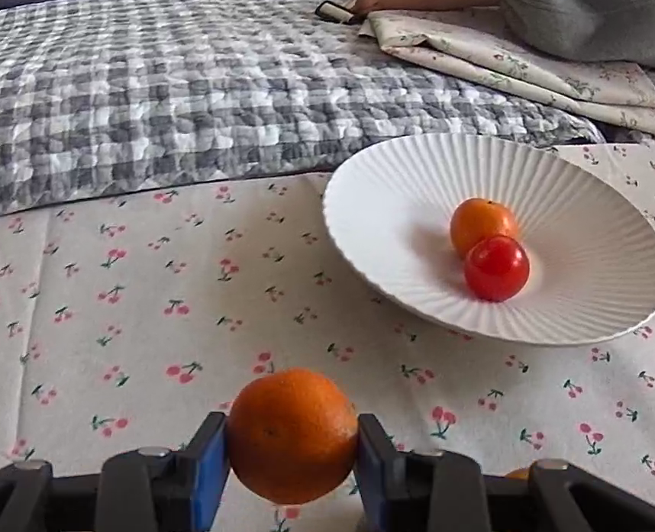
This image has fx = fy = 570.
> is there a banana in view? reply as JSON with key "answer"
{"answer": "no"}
> How far away from the viewer does the red tomato at (497, 269) sit?
Around 11.9 inches.
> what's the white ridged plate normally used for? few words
serving food
> camera to the point at (232, 111) distance pls
Depth: 16.4 inches.
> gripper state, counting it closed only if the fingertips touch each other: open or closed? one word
Open
> Distance of the point at (154, 269) from the lens?
The point at (154, 269) sits about 13.2 inches away.
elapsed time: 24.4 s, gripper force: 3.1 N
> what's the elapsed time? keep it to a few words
24.4 s
